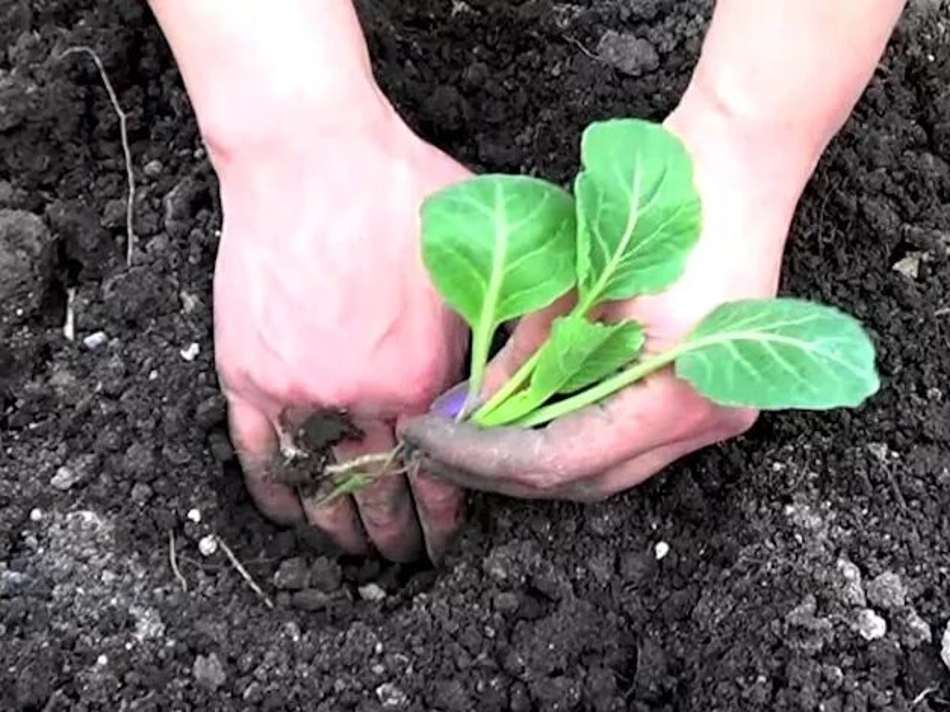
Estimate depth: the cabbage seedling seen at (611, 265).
93.1 centimetres

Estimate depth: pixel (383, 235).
97.3 centimetres

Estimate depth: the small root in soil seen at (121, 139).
109.7 centimetres

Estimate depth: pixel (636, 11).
112.4 centimetres

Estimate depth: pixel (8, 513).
101.5 centimetres

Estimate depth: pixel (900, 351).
103.5 centimetres

